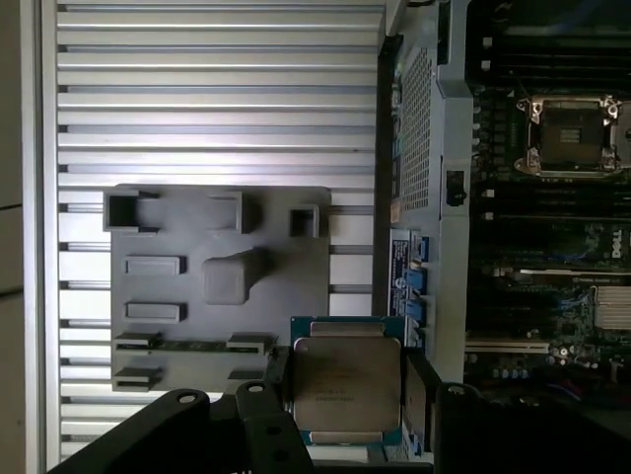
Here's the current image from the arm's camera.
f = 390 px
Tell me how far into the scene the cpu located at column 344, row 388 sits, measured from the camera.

15.4 cm

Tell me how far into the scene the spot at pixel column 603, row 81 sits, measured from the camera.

36.0 cm

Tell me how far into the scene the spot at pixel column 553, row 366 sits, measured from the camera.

36.6 cm

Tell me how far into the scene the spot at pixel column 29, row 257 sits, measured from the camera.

39.5 cm

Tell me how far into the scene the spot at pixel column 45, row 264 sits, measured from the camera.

39.6 cm

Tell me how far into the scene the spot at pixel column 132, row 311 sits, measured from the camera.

38.2 cm

